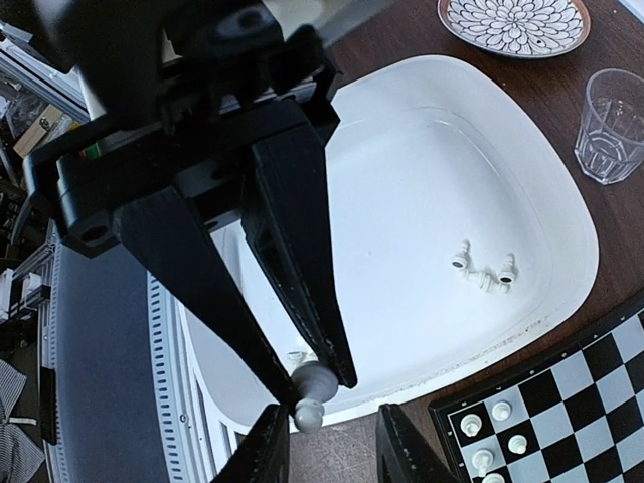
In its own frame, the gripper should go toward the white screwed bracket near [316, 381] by 0.005 m to the left and 0.009 m up.
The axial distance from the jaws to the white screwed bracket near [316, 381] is 0.009 m.
